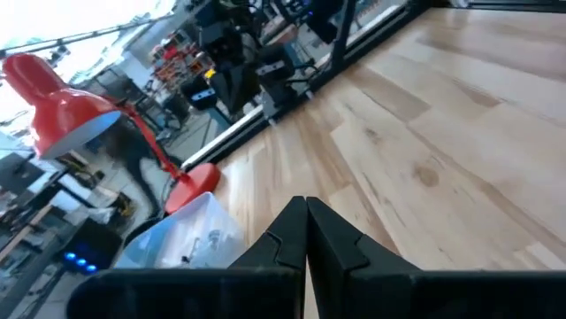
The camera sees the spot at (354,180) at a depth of 37.3 centimeters.
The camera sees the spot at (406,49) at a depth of 54.6 centimeters.
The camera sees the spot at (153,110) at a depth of 519.5 centimeters.
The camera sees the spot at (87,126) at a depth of 40.0 centimeters.
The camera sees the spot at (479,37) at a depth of 42.3 centimeters.
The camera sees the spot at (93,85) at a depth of 480.5 centimeters.
